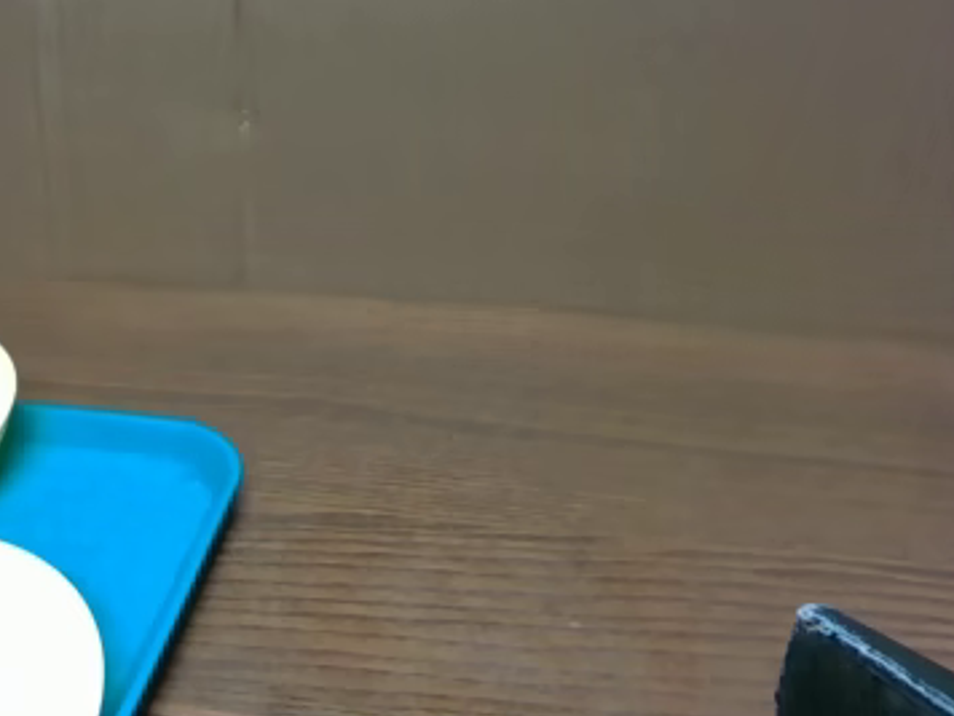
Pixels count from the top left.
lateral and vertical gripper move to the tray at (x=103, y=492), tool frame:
Left 12 centimetres, down 17 centimetres.
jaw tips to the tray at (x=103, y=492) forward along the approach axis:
27 centimetres.
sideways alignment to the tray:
Left 12 centimetres.
